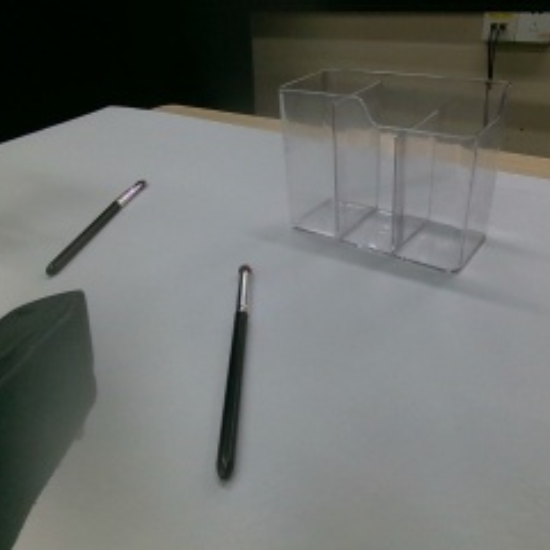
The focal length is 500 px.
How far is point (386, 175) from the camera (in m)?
0.295
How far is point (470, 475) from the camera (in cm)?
19.1
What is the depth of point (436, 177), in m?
0.276
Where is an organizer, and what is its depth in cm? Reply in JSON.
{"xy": [390, 134], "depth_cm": 28.0}
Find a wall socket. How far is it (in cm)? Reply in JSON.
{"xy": [525, 28], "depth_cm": 128.8}
